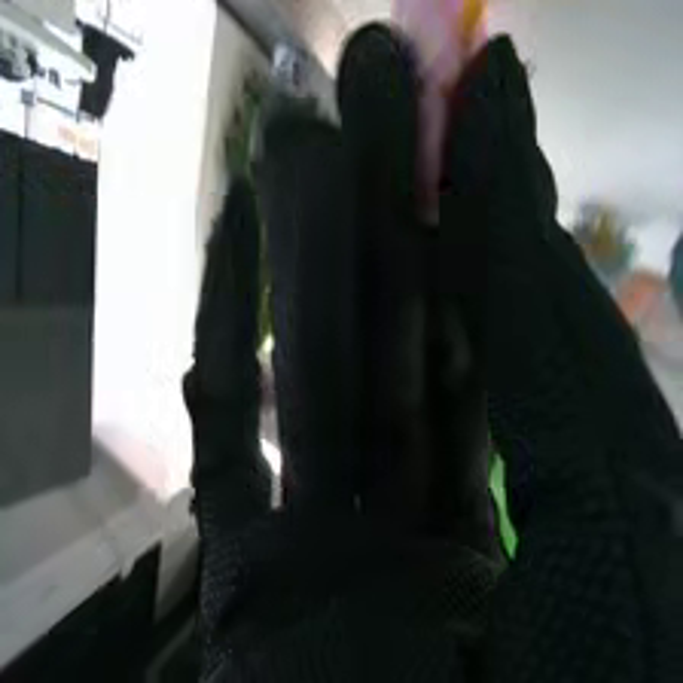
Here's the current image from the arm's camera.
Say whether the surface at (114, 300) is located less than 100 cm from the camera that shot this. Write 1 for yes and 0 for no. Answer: 0
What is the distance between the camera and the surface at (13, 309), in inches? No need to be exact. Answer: I'd say 21 in.
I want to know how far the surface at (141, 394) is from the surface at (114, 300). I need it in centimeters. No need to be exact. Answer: About 41 cm.
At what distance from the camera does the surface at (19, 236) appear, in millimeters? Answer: 535 mm.
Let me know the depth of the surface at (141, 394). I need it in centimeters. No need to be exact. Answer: It's roughly 246 cm from the lens.
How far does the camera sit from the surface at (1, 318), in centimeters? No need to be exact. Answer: It's 53 cm away.
